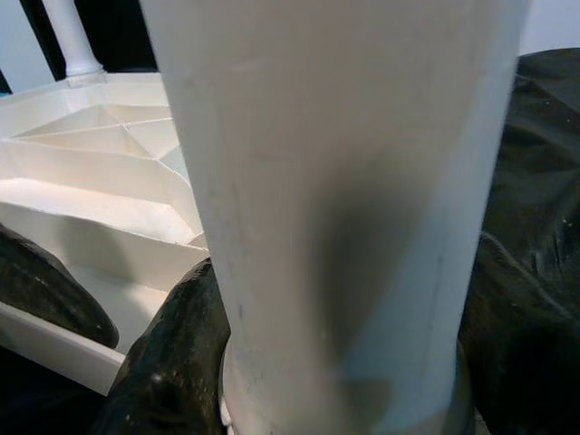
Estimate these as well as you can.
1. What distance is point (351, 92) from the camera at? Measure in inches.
2.0 in
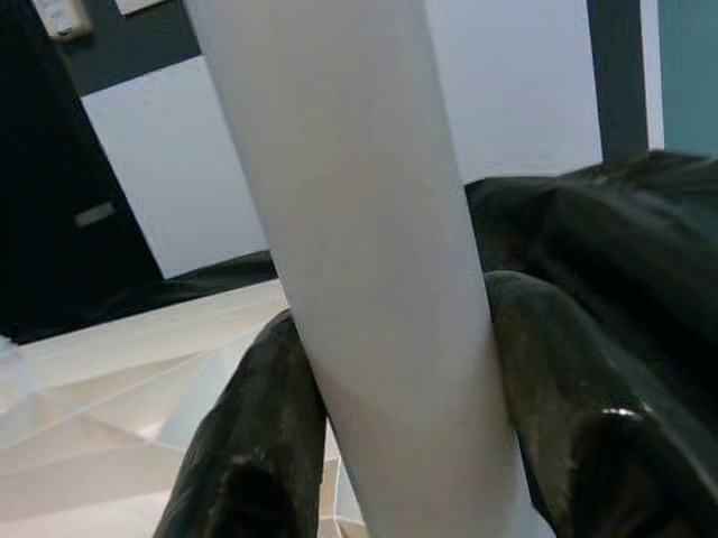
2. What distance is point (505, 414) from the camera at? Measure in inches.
3.0 in
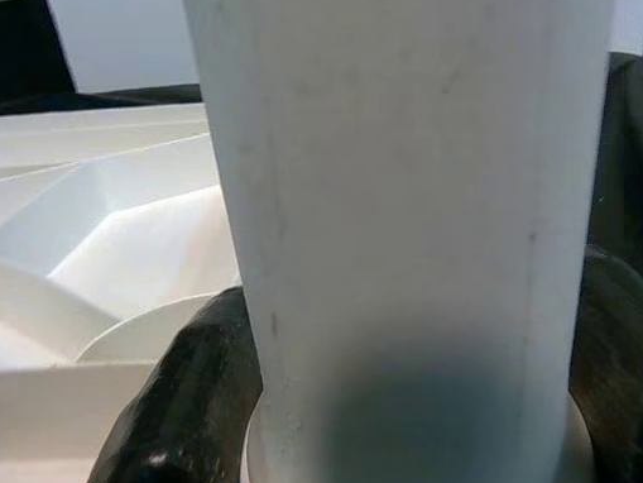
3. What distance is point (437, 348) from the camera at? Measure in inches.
2.1 in
